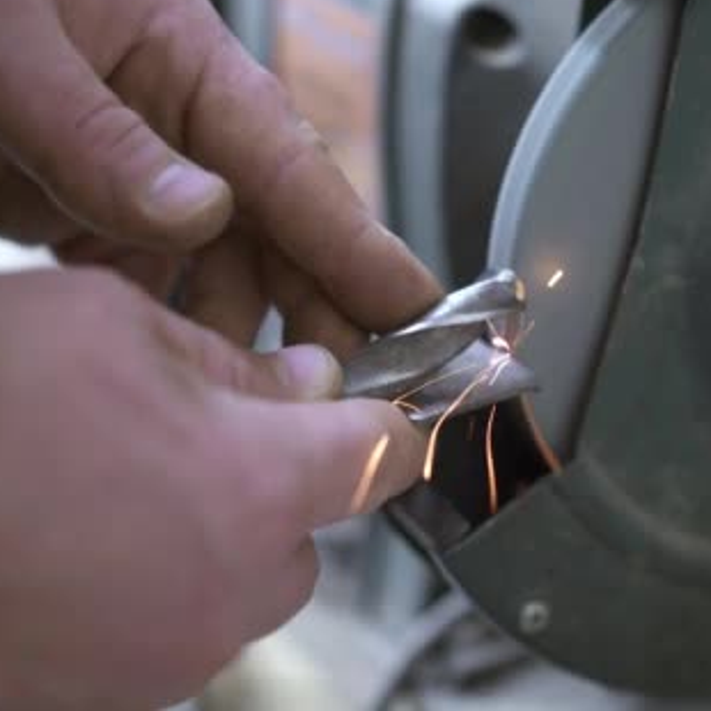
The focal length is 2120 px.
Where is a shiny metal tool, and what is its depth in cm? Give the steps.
Pixel: (448, 354)
Opposite edges: (347, 395), (524, 308)
Size in the image = √((524 − 347)² + (395 − 308)²) = 197 px
Real size ≈ 4.3 cm
Distance = focal length × real size / size in the image = 2120 × 4.3 / 197 = 46.3 cm
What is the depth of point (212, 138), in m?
0.48
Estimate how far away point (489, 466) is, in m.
0.51
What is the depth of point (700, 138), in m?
0.49
